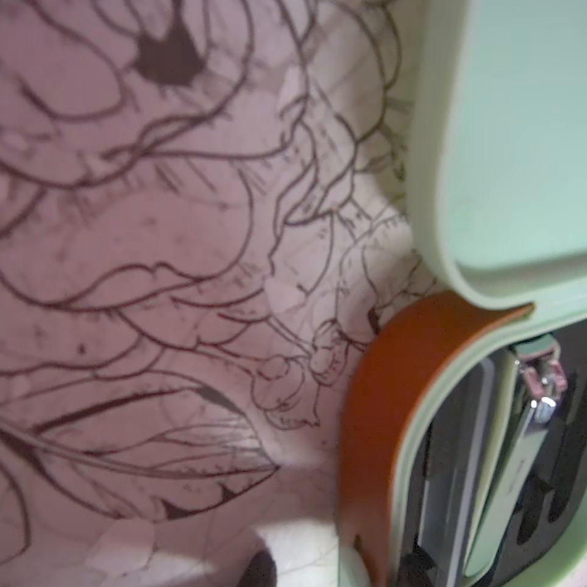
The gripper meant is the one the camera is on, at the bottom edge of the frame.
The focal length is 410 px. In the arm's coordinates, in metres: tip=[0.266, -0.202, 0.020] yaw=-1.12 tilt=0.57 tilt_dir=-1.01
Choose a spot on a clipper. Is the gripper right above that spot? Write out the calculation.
Clipper: pixel (517, 442)
Going straight down, the gripper lands at: (315, 547)
Error right in the picture ≈ 0.048 m
Error up in the picture ≈ 0.023 m
Picture right, in the arm's axes = (cos(yaw), sin(yaw)) = (cos(-1.12), sin(-1.12)) = (0.436, -0.900)
Picture up, in the arm's axes = (-sin(yaw), cos(yaw)) = (0.900, 0.436)
Move = error right * picture right + error up * picture up = 0.048 * (0.436, -0.900) + 0.023 * (0.900, 0.436) = (0.042, -0.033) m
Goal = tip + move = (0.266, -0.202) + (0.042, -0.033) = (0.308, -0.235) m
Distance to move = sqrt(0.042^2 + (-0.033)^2) = 0.053 m
Lined up (within 0.02 m)? 0.053 >= 0.02, so no
